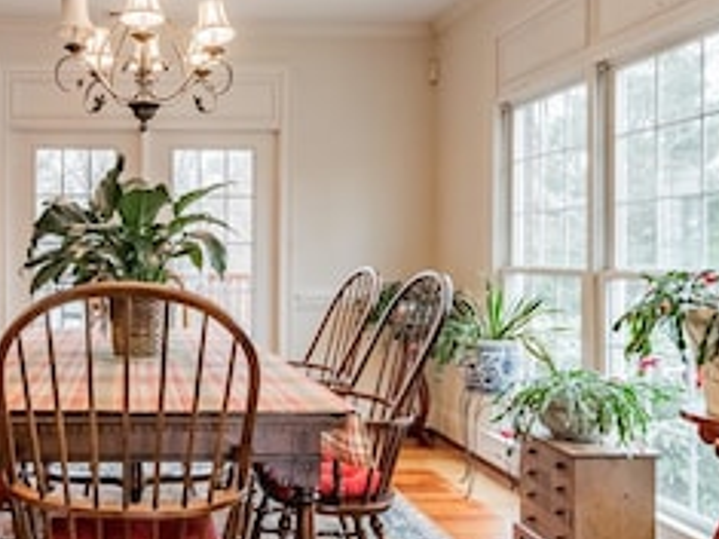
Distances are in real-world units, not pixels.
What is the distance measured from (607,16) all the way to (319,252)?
7.65ft

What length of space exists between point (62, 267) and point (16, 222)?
9.39ft

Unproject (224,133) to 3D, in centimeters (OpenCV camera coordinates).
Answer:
(-89, -87, 521)

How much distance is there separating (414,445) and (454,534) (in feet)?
5.23

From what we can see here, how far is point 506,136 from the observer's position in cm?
476

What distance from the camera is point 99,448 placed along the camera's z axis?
5.68 ft

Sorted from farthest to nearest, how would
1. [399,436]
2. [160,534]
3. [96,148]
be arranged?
1. [96,148]
2. [399,436]
3. [160,534]

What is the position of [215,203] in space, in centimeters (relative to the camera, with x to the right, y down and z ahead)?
(-95, -43, 526)

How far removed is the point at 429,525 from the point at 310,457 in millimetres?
1819

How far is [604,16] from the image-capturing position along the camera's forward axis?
3.70 m

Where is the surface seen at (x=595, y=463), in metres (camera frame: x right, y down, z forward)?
(0.72, 0.63, 3.02)

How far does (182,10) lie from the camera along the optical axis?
4.82 meters

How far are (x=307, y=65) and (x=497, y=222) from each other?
1586 mm

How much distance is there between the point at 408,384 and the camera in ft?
7.66

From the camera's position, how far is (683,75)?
132 inches

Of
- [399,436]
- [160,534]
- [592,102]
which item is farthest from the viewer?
[592,102]

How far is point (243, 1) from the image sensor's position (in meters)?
4.77

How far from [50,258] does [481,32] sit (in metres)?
3.29

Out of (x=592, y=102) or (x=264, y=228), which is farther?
(x=264, y=228)

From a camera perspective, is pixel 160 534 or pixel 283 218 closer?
pixel 160 534

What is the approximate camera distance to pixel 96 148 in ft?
16.3

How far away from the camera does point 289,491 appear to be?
205 cm
